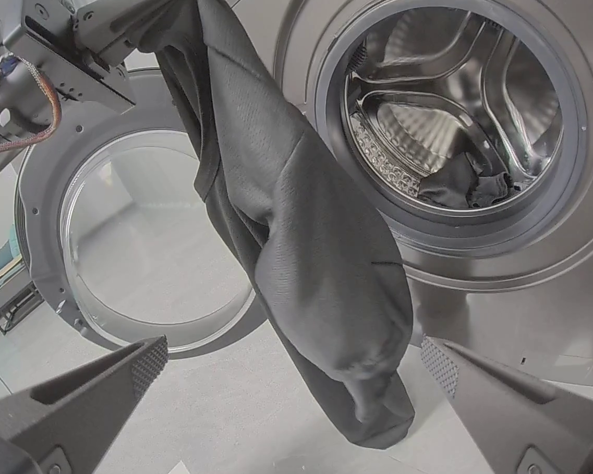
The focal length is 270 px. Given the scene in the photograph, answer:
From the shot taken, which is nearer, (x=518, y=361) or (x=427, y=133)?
(x=518, y=361)

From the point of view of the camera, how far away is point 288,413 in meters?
0.54

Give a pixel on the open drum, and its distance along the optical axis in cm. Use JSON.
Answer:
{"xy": [456, 96], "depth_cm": 43.8}

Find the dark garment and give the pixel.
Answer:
(289, 213)

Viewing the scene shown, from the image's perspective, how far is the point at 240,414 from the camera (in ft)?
1.89

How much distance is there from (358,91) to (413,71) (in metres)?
0.13

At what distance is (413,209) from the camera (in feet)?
1.37

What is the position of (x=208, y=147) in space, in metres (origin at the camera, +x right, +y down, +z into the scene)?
(-0.054, -0.055, 0.157)

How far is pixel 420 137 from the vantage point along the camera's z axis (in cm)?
57.1

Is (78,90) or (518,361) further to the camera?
(518,361)

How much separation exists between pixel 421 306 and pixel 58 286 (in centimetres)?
58.6

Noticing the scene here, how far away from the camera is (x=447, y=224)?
38.7 cm

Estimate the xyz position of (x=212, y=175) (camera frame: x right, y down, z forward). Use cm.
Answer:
(-5.5, -3.9, 16.8)

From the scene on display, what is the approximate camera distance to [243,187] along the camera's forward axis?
155mm

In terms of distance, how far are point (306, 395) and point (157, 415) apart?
442 mm

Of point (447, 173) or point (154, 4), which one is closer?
point (154, 4)

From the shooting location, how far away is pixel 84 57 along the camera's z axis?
4.27 inches

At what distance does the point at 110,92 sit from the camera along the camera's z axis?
0.454 feet

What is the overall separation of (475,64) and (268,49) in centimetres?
37.3
